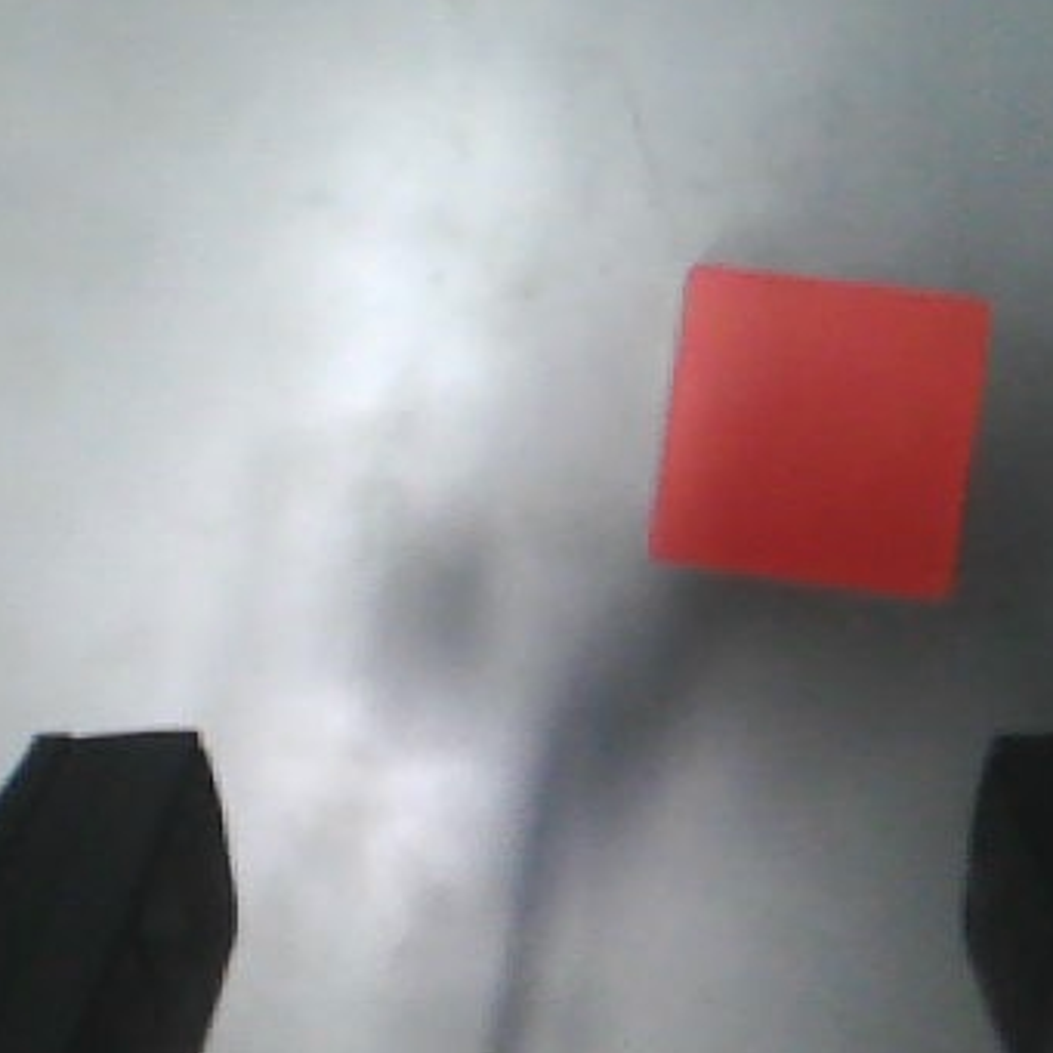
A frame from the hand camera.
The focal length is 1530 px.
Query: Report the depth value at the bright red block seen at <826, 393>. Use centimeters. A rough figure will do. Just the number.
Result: 19
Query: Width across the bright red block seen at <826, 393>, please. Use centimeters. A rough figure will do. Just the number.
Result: 4
